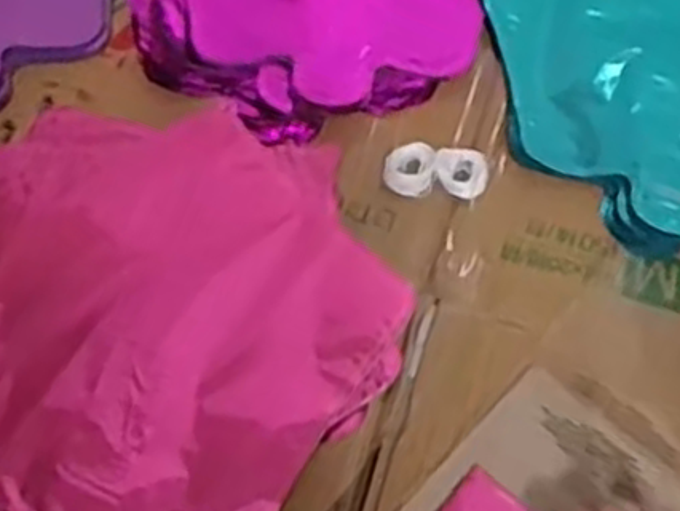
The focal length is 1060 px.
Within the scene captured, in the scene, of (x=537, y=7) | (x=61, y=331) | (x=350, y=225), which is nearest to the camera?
(x=61, y=331)

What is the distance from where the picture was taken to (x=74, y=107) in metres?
0.587

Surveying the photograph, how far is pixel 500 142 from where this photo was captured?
1.914 ft

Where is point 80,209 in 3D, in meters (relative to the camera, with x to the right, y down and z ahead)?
(-0.134, -0.024, 0.547)

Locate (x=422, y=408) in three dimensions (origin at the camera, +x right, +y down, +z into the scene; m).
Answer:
(0.040, 0.073, 0.511)

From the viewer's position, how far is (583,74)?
60.2 centimetres

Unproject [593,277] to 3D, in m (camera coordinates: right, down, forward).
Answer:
(0.131, 0.011, 0.544)

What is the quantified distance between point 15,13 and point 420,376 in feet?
1.043

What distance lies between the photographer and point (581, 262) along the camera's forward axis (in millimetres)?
548

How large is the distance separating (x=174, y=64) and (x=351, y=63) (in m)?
0.102

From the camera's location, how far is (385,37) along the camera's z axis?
614mm

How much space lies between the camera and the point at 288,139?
582 mm

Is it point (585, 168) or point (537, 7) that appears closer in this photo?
point (585, 168)

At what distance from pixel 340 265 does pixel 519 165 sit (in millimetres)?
117

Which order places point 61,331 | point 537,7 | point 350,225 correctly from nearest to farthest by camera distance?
point 61,331
point 350,225
point 537,7

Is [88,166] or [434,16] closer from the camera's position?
[88,166]

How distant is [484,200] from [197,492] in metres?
0.216

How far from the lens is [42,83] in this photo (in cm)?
59.1

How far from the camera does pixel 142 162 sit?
56.8cm

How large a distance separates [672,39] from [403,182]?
0.632 ft

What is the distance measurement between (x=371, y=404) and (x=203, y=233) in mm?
123

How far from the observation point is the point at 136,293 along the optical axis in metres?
0.522

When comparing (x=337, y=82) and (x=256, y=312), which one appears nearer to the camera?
(x=256, y=312)
